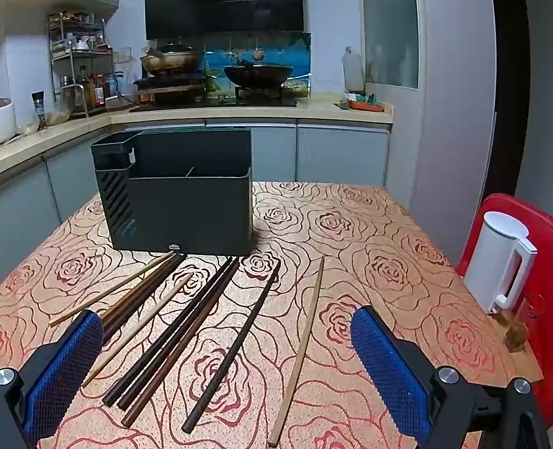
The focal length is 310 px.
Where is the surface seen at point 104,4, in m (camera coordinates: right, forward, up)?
(-0.903, 1.189, 1.261)

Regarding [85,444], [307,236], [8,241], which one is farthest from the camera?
[8,241]

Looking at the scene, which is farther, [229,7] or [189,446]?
[229,7]

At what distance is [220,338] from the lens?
28.4 cm

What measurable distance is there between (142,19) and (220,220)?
171.4cm

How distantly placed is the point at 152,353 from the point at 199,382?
5.5cm

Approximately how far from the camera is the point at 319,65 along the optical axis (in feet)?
5.065

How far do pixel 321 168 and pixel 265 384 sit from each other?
3.564 ft

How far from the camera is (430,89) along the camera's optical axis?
82.3 cm

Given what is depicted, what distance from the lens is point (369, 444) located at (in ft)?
0.610

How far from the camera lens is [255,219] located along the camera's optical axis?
51.6 cm

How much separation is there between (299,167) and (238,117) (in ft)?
1.046

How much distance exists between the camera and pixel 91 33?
125.3 cm

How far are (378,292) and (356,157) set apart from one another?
951 millimetres

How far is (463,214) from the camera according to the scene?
1.009 m

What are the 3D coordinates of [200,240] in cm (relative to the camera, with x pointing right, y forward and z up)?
(-10.2, 40.6, -2.1)

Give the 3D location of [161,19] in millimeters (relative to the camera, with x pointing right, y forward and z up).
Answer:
(-570, 1306, 1118)

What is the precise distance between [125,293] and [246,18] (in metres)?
1.523

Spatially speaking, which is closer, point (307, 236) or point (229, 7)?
point (307, 236)

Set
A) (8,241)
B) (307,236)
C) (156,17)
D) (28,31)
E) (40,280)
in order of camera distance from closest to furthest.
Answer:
1. (40,280)
2. (307,236)
3. (8,241)
4. (28,31)
5. (156,17)

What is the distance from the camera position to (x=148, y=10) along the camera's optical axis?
127.3cm

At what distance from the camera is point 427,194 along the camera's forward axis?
98.3cm

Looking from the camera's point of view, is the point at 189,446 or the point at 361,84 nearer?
the point at 189,446
